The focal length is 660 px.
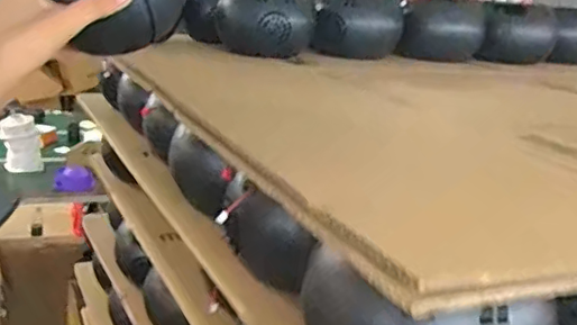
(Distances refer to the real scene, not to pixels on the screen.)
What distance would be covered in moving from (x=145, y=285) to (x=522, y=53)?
638 millimetres

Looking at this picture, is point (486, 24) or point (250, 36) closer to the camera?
point (250, 36)

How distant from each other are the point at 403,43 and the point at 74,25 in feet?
1.872

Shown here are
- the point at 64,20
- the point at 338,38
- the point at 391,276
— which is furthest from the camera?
the point at 338,38

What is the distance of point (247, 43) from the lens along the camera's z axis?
86.2 centimetres

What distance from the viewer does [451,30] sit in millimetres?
964

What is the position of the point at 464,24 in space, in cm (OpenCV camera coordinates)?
(24.6, -19.6, 96.3)

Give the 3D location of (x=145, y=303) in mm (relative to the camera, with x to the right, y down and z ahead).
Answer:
(-185, 181, 848)

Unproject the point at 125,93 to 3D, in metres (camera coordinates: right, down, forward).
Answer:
(-0.213, -0.090, 0.845)

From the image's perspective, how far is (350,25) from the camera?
0.934 metres

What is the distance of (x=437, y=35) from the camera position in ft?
3.153

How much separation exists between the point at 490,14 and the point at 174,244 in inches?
22.24

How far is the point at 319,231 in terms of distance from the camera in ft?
1.145

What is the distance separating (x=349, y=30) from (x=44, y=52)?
528 mm

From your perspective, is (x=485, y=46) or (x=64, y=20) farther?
(x=485, y=46)

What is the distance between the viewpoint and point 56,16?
499mm

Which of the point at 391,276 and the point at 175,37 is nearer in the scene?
the point at 391,276

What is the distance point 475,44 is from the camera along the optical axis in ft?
3.221

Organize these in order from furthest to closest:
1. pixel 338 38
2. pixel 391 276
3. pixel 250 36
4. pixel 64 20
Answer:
pixel 338 38
pixel 250 36
pixel 64 20
pixel 391 276

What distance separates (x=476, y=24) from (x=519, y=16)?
0.339 feet

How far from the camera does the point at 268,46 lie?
85.2 cm

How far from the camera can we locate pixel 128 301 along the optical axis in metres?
0.869

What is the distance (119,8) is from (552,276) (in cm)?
37.2
